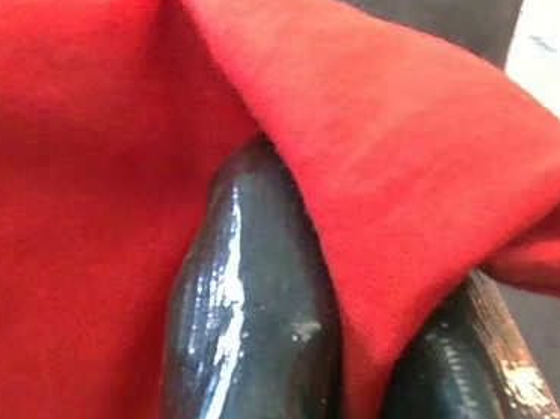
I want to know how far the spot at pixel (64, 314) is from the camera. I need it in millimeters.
83 mm.

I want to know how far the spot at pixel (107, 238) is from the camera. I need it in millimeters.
87 mm.

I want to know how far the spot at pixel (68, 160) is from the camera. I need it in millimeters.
86 mm.

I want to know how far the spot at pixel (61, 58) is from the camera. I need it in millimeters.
82 mm.

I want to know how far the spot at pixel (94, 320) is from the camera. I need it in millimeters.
83 mm.

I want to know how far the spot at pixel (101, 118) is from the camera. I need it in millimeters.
86 mm.

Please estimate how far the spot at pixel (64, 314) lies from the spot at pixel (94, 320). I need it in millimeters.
4 mm.

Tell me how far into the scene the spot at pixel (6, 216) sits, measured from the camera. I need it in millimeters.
84 mm.

